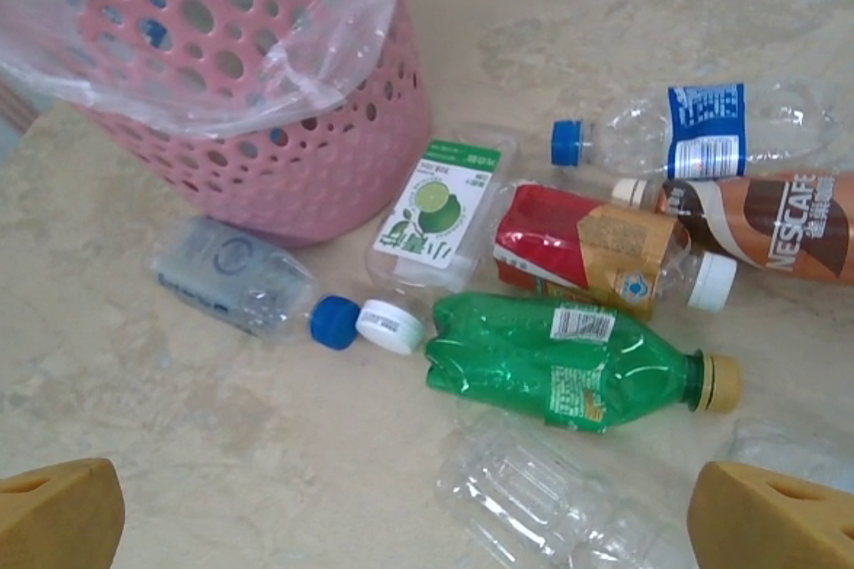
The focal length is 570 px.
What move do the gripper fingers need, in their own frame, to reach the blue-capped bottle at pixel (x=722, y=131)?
18.3 cm right, 0.1 cm up and 26.9 cm forward
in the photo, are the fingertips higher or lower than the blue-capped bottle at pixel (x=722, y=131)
lower
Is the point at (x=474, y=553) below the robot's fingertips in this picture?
yes
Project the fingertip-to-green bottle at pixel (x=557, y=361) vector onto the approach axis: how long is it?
18.6 cm
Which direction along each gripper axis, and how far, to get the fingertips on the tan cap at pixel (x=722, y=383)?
15.6 cm right, 9.9 cm down and 16.2 cm forward
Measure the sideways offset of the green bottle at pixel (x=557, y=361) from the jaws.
8.1 cm right
